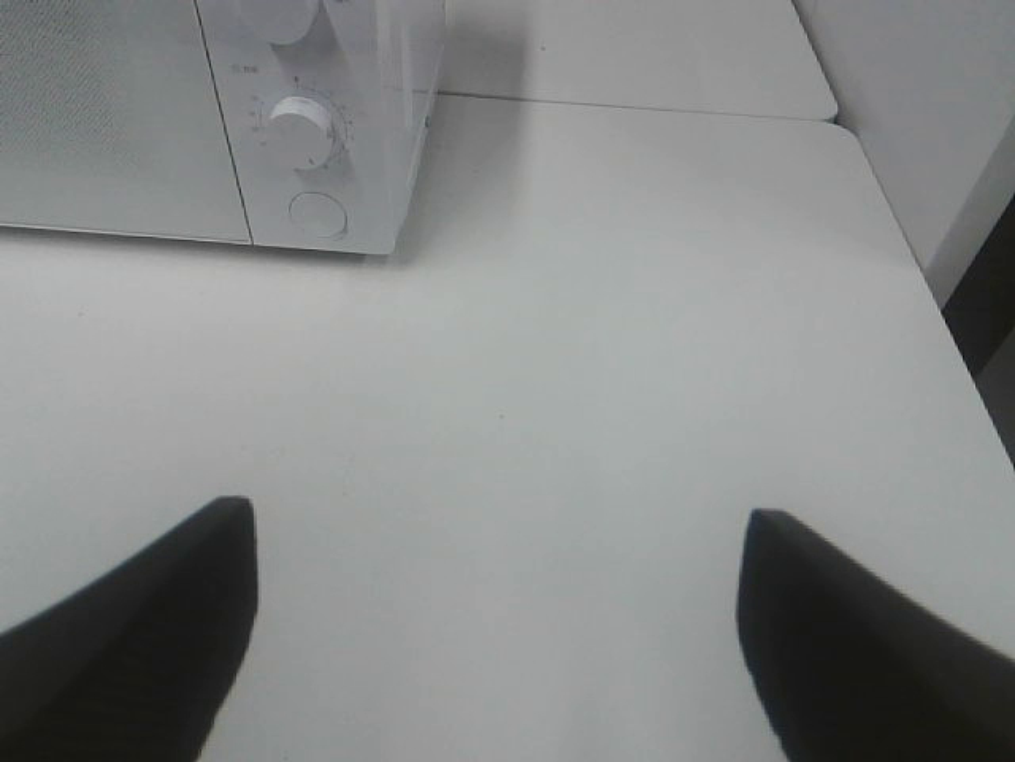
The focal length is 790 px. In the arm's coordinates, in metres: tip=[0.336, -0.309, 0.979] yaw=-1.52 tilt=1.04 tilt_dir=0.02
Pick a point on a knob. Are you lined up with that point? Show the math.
Knob: at (302, 127)
Going straight down, the gripper lands: below the image
Offset right in the image ≈ -0.099 m
Offset up in the image ≈ 0.318 m
Image right, in the arm's axes = (cos(yaw), sin(yaw)) = (cos(-1.52), sin(-1.52)) = (0.051, -0.999)
Image up, in the arm's axes = (-sin(yaw), cos(yaw)) = (0.999, 0.051)
Move = offset right × image right + offset up × image up = -0.099 × (0.051, -0.999) + 0.318 × (0.999, 0.051) = (0.313, 0.115) m
Goal = tip + move = (0.336, -0.309) + (0.313, 0.115) = (0.649, -0.194) m
Distance to move = √(0.313² + 0.115²) = 0.333 m
Lined up (within 0.02 m)? 0.333 ≥ 0.02, so no
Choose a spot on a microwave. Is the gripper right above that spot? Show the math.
Microwave: at (256, 123)
Going straight down, the gripper lands: below the image
Offset right in the image ≈ -0.128 m
Offset up in the image ≈ 0.335 m
Image right, in the arm's axes = (cos(yaw), sin(yaw)) = (cos(-1.52), sin(-1.52)) = (0.051, -0.999)
Image up, in the arm's axes = (-sin(yaw), cos(yaw)) = (0.999, 0.051)
Move = offset right × image right + offset up × image up = -0.128 × (0.051, -0.999) + 0.335 × (0.999, 0.051) = (0.328, 0.145) m
Goal = tip + move = (0.336, -0.309) + (0.328, 0.145) = (0.664, -0.164) m
Distance to move = √(0.328² + 0.145²) = 0.359 m
Lined up (within 0.02 m)? 0.359 ≥ 0.02, so no
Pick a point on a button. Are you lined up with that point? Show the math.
Button: at (319, 215)
Going straight down, the gripper lands: below the image
Offset right in the image ≈ -0.099 m
Offset up in the image ≈ 0.326 m
Image right, in the arm's axes = (cos(yaw), sin(yaw)) = (cos(-1.52), sin(-1.52)) = (0.051, -0.999)
Image up, in the arm's axes = (-sin(yaw), cos(yaw)) = (0.999, 0.051)
Move = offset right × image right + offset up × image up = -0.099 × (0.051, -0.999) + 0.326 × (0.999, 0.051) = (0.321, 0.116) m
Goal = tip + move = (0.336, -0.309) + (0.321, 0.116) = (0.657, -0.193) m
Distance to move = √(0.321² + 0.116²) = 0.341 m
Lined up (within 0.02 m)? 0.341 ≥ 0.02, so no
